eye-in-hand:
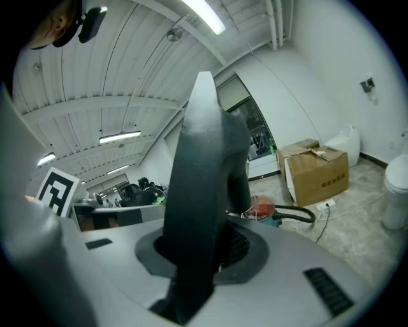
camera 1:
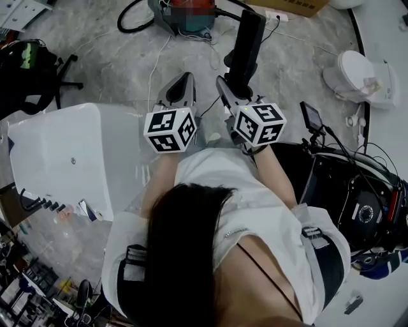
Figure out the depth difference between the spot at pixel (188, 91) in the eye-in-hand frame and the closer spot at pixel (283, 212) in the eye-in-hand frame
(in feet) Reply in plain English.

The gap is 4.3 ft.

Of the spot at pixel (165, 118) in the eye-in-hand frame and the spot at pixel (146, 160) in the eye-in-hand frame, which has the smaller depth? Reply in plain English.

That would be the spot at pixel (165, 118) in the eye-in-hand frame.

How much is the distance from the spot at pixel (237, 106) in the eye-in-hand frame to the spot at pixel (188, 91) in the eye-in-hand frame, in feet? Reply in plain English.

Straight line: 4.5 ft.

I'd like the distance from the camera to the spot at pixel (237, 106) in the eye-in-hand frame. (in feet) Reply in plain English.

I'd estimate 7.1 ft.

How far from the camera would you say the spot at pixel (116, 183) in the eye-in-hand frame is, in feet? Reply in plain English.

Approximately 14.6 ft.

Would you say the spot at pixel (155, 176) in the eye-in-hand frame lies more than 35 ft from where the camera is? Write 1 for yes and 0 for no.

0

